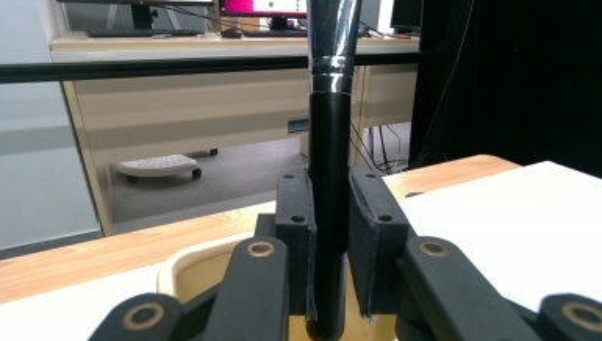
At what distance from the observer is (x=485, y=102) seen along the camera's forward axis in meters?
1.463

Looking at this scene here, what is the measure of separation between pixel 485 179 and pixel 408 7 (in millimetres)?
2083

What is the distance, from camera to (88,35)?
1266mm

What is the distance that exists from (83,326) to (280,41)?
1.267 metres

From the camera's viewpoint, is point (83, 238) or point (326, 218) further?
point (83, 238)

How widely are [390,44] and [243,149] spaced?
125.0 cm

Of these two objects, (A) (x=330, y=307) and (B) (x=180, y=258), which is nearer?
(A) (x=330, y=307)

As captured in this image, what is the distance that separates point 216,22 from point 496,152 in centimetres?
142.6

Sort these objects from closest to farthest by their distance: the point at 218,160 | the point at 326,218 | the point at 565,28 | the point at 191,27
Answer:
the point at 326,218, the point at 565,28, the point at 191,27, the point at 218,160

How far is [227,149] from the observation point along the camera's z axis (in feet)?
7.604

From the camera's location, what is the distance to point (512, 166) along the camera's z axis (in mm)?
560

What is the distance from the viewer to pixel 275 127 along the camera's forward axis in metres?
1.524

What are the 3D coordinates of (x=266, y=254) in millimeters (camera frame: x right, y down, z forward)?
(-7, 17, 67)

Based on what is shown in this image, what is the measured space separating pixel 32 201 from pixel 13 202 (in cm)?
5.2

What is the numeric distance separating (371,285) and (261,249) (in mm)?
28

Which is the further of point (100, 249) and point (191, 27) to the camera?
point (191, 27)

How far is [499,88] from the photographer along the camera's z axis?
1457mm

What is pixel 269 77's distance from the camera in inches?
55.16

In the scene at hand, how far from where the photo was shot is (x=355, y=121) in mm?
1702

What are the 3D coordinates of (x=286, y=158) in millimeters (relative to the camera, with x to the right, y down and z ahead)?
(-93, -75, 2199)

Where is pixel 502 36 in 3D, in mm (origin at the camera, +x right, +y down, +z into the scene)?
(792, -526, 1353)

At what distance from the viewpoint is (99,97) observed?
1.153 metres

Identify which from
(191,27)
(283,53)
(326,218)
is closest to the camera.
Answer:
(326,218)
